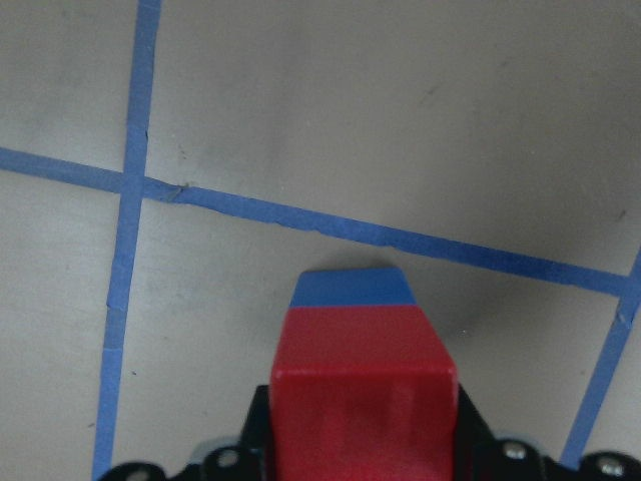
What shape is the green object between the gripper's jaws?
The object between the jaws is red, not green, and it looks like a block.

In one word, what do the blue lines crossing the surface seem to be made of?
Tape

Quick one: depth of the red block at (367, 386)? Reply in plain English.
The red block at (367, 386) sits 12.0 centimetres from the camera.

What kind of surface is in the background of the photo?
A flat, beige-grey surface

